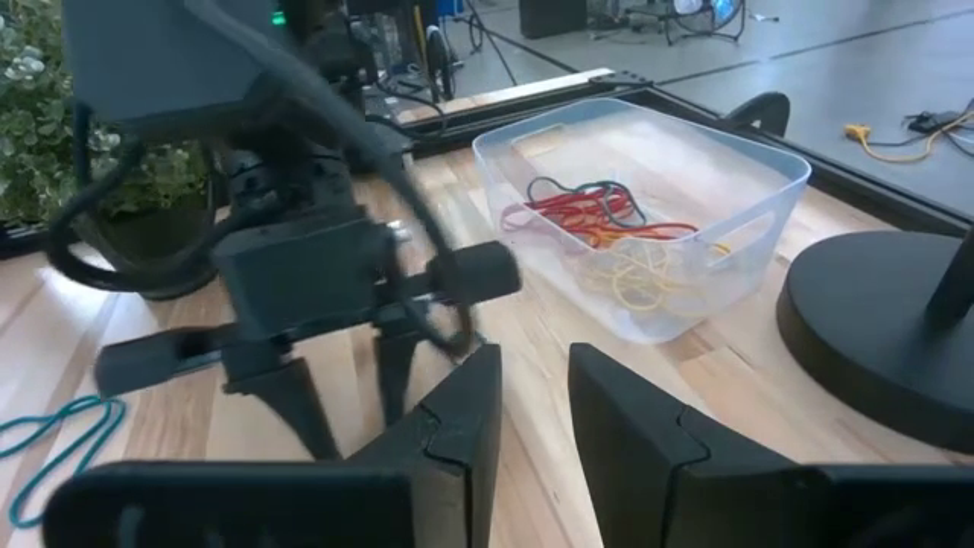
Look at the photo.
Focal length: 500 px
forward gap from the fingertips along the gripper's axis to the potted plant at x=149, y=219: 24.1 centimetres
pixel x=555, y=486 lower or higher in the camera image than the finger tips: Lower
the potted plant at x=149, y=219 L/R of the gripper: Left
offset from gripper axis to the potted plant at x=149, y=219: 24.9 centimetres to the left, then 2.8 centimetres down
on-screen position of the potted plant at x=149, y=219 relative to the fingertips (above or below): Above
